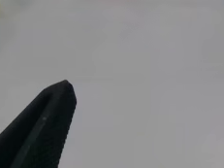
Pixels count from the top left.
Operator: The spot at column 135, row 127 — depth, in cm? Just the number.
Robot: 29.6
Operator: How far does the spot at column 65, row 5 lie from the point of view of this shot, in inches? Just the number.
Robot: 19.7
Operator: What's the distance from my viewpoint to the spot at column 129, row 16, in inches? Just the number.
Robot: 18.1
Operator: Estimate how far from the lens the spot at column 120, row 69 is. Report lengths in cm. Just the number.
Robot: 36.6
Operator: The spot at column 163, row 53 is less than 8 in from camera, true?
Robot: no
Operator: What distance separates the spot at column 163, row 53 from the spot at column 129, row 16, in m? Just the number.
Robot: 0.105
